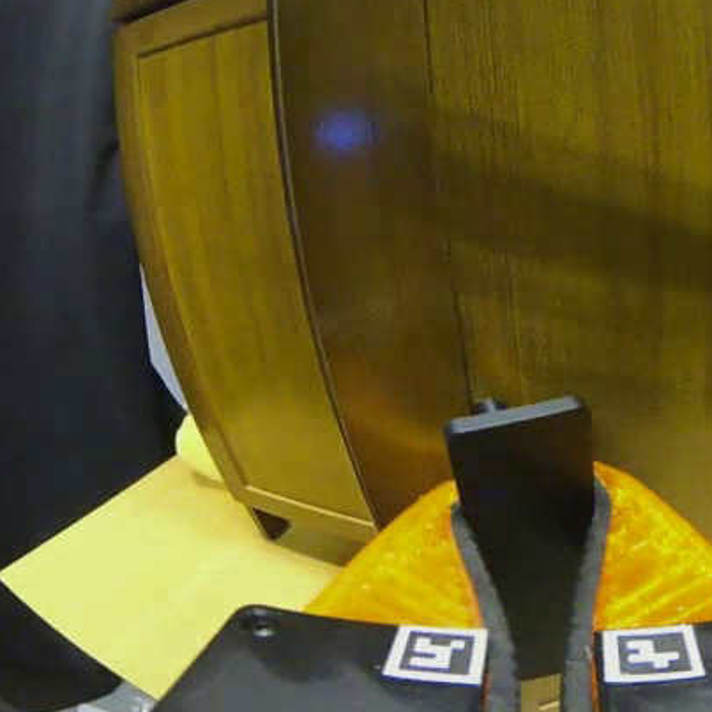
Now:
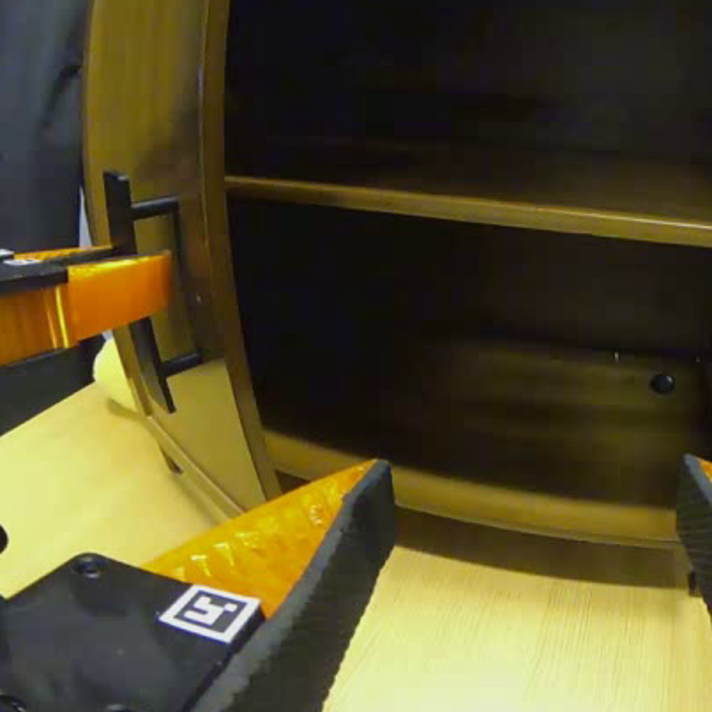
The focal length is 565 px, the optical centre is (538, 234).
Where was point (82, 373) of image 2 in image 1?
[163, 446]
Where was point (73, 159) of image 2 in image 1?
[126, 239]
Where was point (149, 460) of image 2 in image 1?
[241, 529]
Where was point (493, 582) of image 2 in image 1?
hidden
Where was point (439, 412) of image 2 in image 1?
hidden
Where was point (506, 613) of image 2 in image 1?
hidden
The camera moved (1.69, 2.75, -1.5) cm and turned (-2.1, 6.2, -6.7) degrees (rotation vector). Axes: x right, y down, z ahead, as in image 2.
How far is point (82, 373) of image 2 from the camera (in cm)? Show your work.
Match in image 1: (163, 446)
Lens distortion: too large to triangulate
Depth ~ 79.4 cm
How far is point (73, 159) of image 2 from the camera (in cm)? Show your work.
Match in image 1: (126, 239)
Lens distortion: too large to triangulate
Depth ~ 69.9 cm
